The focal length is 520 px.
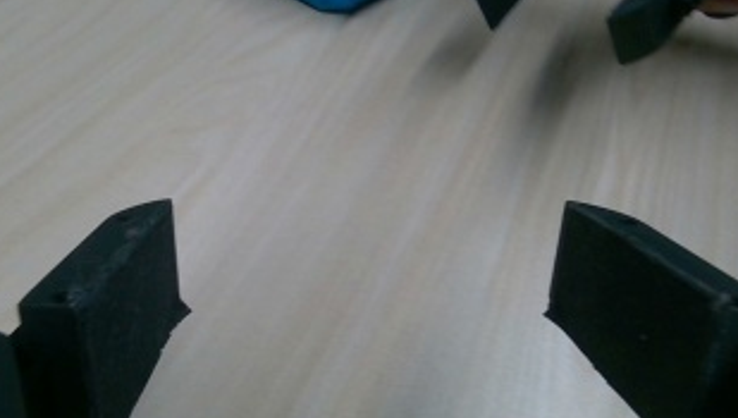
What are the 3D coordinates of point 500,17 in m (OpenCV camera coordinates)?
(0.057, -0.084, 0.231)

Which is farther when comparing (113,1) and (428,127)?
(113,1)

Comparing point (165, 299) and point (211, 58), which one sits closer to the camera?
point (165, 299)

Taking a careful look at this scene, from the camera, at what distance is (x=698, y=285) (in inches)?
2.87

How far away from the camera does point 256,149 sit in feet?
0.719

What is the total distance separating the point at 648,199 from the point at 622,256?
0.528ft

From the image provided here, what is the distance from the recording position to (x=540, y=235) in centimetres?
20.8

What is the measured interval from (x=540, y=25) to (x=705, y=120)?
0.098m

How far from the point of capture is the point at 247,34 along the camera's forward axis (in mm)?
271

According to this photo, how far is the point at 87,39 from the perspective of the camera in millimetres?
255

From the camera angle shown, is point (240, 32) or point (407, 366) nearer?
point (407, 366)

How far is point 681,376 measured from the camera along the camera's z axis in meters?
0.075

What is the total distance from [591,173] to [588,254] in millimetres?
152

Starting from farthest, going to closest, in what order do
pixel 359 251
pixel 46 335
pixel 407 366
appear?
pixel 359 251 → pixel 407 366 → pixel 46 335

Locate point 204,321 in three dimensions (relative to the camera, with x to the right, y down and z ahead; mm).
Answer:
(-55, 37, 168)

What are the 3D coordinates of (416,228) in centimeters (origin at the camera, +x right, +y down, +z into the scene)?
(1.8, 0.7, 20.3)

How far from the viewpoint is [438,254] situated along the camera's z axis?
0.196 meters

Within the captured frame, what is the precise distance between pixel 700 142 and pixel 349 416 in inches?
8.24

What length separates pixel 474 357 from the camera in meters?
0.173

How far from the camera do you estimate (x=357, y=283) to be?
0.606ft

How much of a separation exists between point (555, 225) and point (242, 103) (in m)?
0.145

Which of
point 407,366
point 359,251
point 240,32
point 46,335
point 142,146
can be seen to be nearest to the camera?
point 46,335

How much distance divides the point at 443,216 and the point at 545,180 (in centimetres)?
5.1
